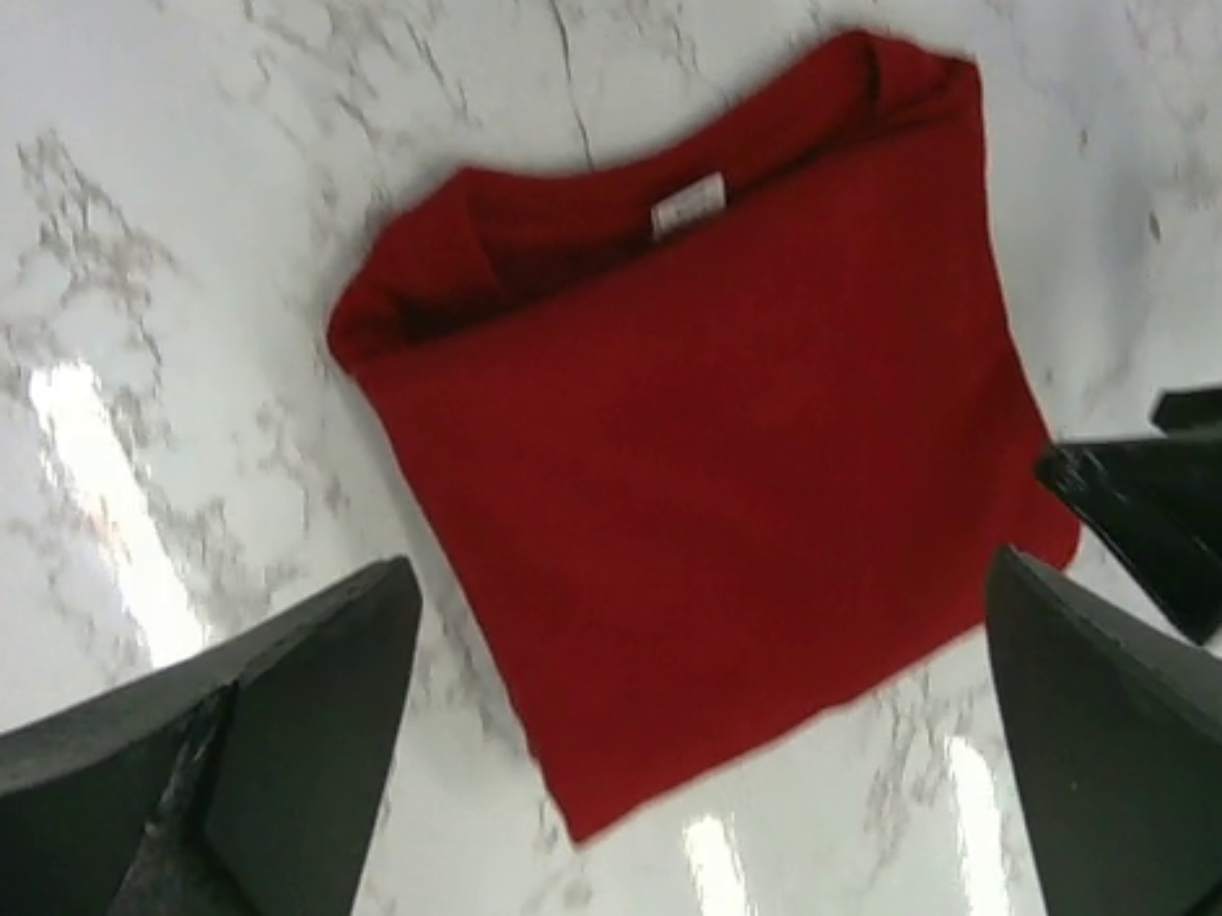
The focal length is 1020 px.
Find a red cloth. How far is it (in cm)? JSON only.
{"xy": [719, 463], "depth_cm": 33.6}
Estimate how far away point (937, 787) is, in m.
0.47
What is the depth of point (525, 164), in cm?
32.9
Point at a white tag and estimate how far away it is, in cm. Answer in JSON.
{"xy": [696, 203], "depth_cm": 33.7}
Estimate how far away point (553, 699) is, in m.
0.32
